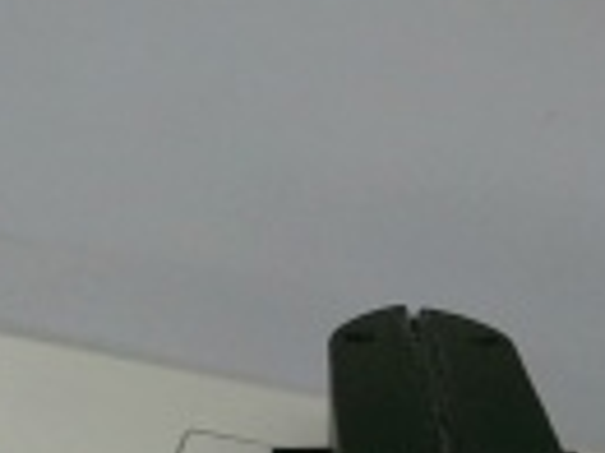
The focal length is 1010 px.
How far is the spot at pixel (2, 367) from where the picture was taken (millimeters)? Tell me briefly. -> 126 mm.
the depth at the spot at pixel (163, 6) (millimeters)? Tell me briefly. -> Around 226 mm.
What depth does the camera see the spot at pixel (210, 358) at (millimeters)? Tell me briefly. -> It's 158 mm away.
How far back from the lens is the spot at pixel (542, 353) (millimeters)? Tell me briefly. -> That's 157 mm.
